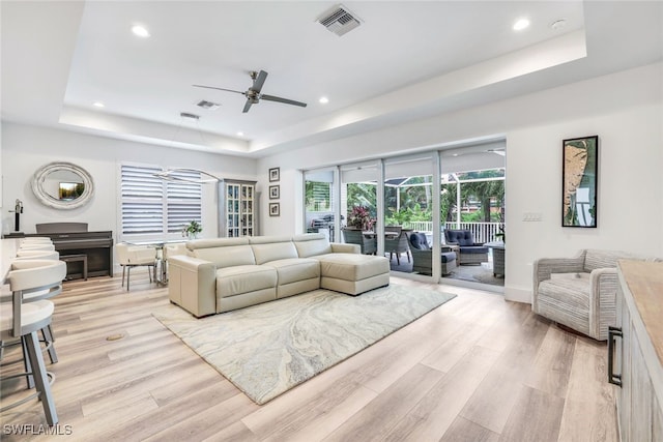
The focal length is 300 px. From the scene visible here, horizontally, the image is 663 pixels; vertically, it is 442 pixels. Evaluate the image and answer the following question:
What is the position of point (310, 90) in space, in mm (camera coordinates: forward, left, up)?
(4496, 321, 1973)

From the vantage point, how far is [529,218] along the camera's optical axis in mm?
3936

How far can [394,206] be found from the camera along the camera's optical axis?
5723mm

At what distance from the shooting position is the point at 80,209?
5.68m

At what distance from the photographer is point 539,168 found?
3.85 m

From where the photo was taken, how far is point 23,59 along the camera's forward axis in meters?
2.97

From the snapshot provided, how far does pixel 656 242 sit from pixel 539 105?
1997 millimetres

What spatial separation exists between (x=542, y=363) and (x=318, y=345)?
1.80m

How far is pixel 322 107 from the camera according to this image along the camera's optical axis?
521 centimetres

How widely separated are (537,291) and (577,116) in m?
2.16

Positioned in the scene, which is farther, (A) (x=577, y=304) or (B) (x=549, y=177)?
(B) (x=549, y=177)

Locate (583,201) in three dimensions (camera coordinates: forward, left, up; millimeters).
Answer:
(3494, -2963, 231)

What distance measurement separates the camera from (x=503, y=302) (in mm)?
3926

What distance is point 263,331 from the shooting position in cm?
294

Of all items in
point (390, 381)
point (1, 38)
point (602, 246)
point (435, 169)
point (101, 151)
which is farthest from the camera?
point (101, 151)

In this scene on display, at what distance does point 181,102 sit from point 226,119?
98 centimetres

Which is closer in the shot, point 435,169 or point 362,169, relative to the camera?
point 435,169

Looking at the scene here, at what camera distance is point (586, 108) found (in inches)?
137

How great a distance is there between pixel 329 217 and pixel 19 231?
220 inches

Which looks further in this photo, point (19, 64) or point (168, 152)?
point (168, 152)

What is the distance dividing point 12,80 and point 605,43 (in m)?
6.24

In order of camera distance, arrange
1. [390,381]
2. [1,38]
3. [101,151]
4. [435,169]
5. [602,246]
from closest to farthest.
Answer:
[390,381] < [1,38] < [602,246] < [435,169] < [101,151]

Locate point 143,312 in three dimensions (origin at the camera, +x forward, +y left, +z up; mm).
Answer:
(3588, 2268, -1100)
